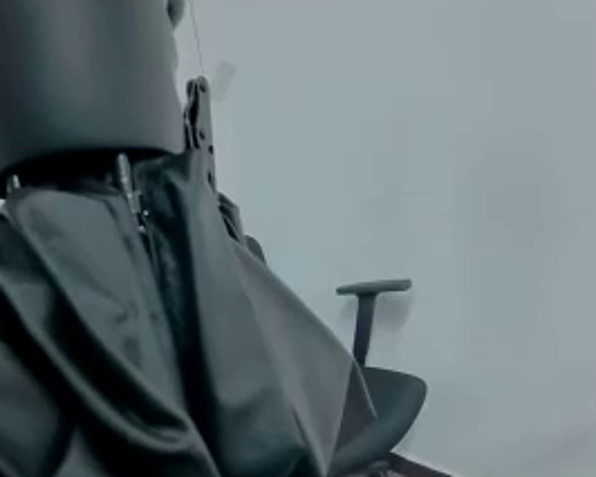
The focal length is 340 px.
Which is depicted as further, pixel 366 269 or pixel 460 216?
pixel 366 269

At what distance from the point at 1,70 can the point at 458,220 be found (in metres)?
1.123

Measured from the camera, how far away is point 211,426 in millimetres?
65

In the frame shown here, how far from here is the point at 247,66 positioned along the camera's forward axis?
136.1 cm

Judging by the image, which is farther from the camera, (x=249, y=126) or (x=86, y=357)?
(x=249, y=126)

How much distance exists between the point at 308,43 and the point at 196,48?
0.505 meters

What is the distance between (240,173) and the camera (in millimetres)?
1436

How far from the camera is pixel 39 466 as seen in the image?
0.138 ft

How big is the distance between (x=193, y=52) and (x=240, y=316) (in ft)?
5.253

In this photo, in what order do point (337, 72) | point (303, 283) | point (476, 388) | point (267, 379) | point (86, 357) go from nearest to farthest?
1. point (86, 357)
2. point (267, 379)
3. point (476, 388)
4. point (337, 72)
5. point (303, 283)

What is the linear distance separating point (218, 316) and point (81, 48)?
0.081 meters

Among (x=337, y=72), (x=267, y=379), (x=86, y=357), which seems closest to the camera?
(x=86, y=357)

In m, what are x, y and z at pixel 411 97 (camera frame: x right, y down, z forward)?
(0.353, -0.423, 1.081)

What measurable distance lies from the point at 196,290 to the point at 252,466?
0.141 feet

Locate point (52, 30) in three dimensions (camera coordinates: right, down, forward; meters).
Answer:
(-0.059, -0.061, 0.072)

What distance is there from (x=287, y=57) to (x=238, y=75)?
0.231 m

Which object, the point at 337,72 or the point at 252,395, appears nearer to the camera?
the point at 252,395

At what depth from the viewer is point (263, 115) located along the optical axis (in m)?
1.354

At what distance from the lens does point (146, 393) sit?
0.188 feet

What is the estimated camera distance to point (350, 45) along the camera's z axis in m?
1.152

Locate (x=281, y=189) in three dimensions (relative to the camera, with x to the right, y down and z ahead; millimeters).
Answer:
(-60, -188, 1350)

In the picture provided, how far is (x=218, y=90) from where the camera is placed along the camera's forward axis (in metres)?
1.444

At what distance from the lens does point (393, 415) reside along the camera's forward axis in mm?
826
